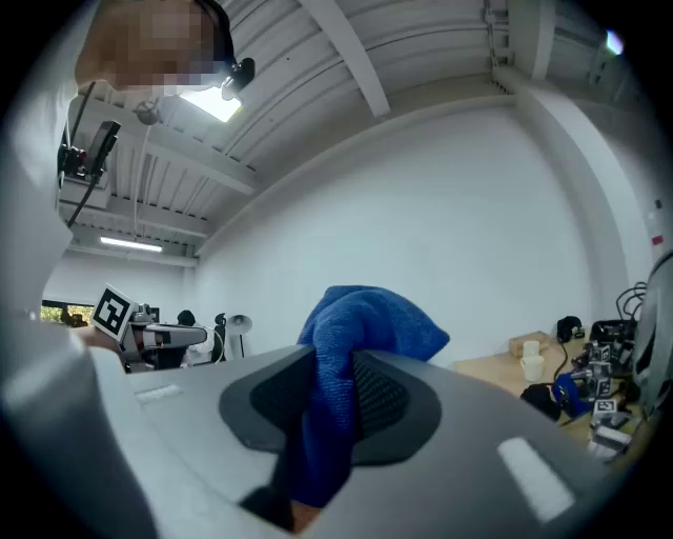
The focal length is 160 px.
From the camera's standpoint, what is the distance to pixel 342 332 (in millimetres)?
100

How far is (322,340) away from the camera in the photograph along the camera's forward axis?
99 millimetres

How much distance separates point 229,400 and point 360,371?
72mm

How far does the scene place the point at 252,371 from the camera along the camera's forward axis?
0.061 meters

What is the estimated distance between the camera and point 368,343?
10.5cm

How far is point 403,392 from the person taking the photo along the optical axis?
5.2 centimetres

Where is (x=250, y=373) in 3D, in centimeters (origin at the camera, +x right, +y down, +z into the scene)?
(-3.9, 4.8, 5.9)

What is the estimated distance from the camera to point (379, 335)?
4.24 inches

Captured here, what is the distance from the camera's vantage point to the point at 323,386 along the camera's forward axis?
0.296 ft

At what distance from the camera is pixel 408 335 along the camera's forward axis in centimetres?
11.2

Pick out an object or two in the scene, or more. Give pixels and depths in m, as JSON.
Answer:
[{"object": "cloth", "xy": [351, 352], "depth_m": 0.096}]

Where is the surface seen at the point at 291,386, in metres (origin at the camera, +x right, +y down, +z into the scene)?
(-0.025, 0.066, 0.074)
